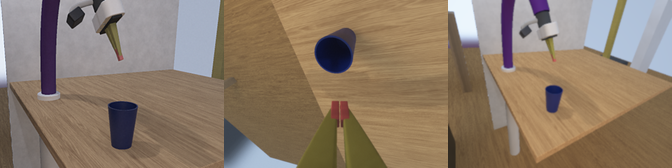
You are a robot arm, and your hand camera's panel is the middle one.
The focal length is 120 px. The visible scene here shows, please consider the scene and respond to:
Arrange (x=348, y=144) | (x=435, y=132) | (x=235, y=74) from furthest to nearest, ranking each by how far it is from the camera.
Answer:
(x=235, y=74), (x=435, y=132), (x=348, y=144)

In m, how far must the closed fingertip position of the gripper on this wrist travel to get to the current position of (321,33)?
0.227

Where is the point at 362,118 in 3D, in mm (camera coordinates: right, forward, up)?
(99, 448, -129)

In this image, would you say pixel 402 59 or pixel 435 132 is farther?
pixel 435 132

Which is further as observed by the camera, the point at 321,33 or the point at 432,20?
the point at 321,33

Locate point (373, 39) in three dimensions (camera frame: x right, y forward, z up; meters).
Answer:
(0.086, 0.270, 0.102)

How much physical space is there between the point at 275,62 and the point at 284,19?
1489 millimetres

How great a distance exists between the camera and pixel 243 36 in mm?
1512

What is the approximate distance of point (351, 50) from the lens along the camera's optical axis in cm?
19.6

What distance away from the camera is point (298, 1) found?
10.60 inches

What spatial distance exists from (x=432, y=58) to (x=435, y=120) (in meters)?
0.211

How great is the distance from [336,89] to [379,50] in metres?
0.183

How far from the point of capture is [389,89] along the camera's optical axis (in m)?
0.337

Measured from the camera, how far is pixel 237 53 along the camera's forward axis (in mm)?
1723

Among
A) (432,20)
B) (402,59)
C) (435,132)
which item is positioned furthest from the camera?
(435,132)

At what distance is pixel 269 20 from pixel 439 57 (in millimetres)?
1513

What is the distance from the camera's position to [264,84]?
2000mm

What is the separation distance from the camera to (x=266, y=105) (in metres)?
2.434

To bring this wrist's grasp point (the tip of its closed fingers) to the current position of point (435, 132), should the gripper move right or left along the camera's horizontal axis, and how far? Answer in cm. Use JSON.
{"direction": "right", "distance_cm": 31.6}

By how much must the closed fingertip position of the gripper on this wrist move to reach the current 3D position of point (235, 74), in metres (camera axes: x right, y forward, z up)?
(-1.758, 1.944, 0.186)

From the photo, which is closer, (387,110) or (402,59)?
(402,59)

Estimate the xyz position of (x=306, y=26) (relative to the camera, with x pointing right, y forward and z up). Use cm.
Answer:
(-7.4, 29.8, 14.4)

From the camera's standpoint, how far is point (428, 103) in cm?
32.8

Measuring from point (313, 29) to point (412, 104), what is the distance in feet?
1.126

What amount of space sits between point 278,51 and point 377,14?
4.953ft

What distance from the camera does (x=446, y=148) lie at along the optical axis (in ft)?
1.356

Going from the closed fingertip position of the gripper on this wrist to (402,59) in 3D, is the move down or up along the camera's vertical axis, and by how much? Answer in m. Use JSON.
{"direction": "up", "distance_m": 0.080}
